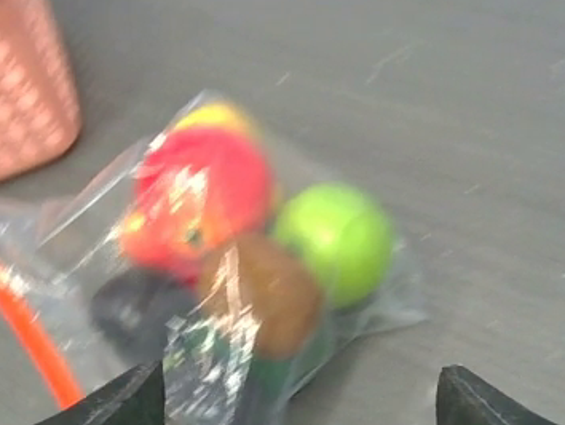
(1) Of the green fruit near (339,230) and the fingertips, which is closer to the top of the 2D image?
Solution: The green fruit near (339,230).
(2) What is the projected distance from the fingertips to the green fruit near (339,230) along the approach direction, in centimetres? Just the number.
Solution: 17.7
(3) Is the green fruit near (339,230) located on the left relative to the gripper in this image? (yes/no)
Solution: No.
